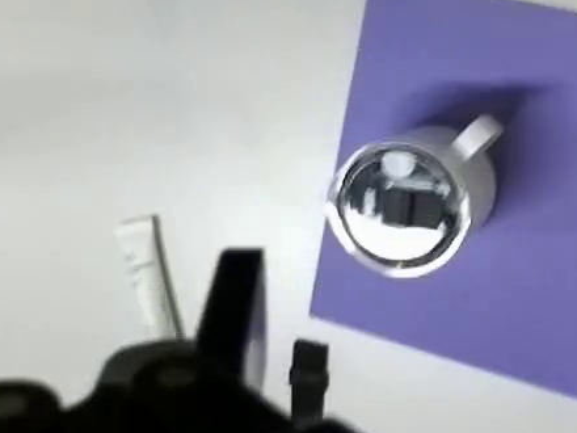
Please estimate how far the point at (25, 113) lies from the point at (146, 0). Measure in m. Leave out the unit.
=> 0.144
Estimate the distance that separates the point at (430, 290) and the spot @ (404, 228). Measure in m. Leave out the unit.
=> 0.117
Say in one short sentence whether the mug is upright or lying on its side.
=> The mug is upright.
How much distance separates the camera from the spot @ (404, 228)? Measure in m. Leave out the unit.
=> 0.583
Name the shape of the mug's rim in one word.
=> Round
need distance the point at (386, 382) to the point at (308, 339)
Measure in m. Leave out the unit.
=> 0.067
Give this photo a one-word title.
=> Mug
